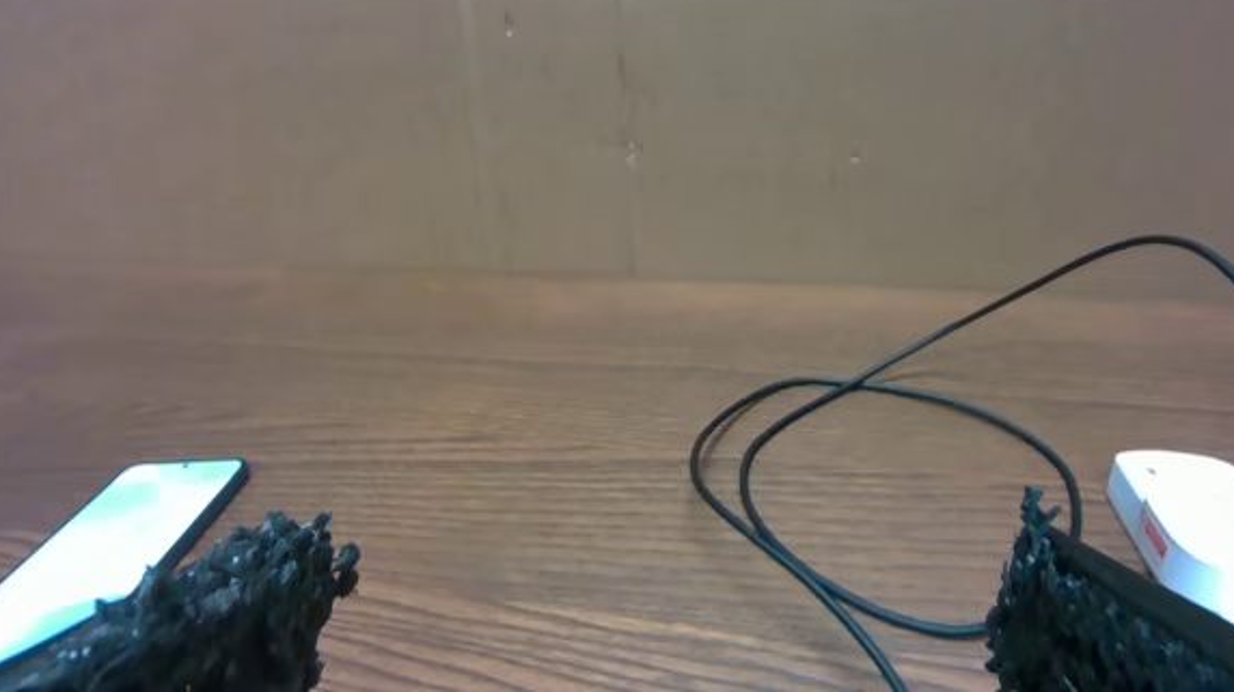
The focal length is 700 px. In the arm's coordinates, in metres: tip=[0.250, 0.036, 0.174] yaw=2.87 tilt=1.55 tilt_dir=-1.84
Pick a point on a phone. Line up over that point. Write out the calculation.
Phone: at (143, 520)
Going straight down, the gripper lands: below the image
Gap right in the image ≈ -0.293 m
Gap up in the image ≈ 0.211 m
Image right, in the arm's axes = (cos(yaw), sin(yaw)) = (cos(2.87), sin(2.87)) = (-0.963, 0.268)
Image up, in the arm's axes = (-sin(yaw), cos(yaw)) = (-0.268, -0.963)
Move = gap right × image right + gap up × image up = -0.293 × (-0.963, 0.268) + 0.211 × (-0.268, -0.963) = (0.226, -0.282) m
Goal = tip + move = (0.250, 0.036) + (0.226, -0.282) = (0.476, -0.246) m
Length of the move = √(0.226² + (-0.282)²) = 0.361 m
Lined up to begin with (within 0.02 m)? 0.361 ≥ 0.02, so no
